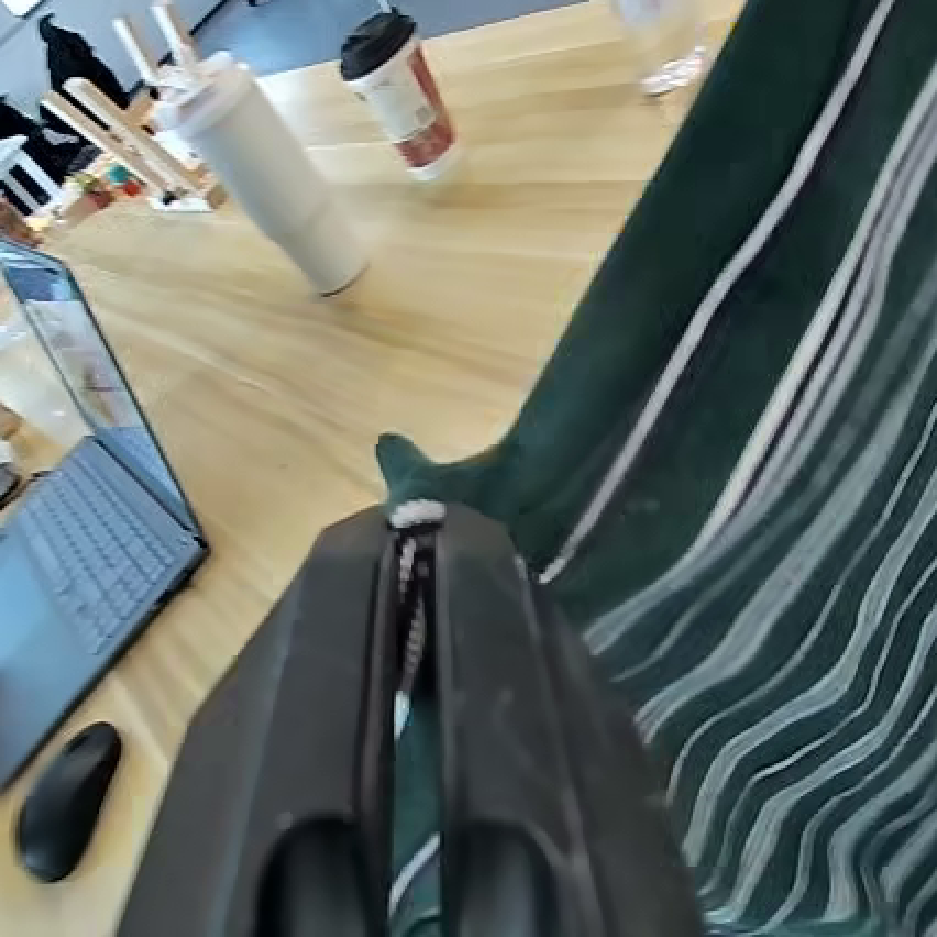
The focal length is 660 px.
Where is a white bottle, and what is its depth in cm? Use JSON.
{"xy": [271, 170], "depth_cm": 57.3}
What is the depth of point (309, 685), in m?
0.062
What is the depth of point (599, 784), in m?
0.055
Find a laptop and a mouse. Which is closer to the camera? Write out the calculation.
Laptop: at (69, 542), depth ≈ 64.0 cm
Mouse: at (64, 799), depth ≈ 43.6 cm
Compare the depths: 43.6 < 64.0
Closer to the camera: mouse
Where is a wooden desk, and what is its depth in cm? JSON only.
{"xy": [333, 366], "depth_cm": 59.0}
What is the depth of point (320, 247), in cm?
62.4
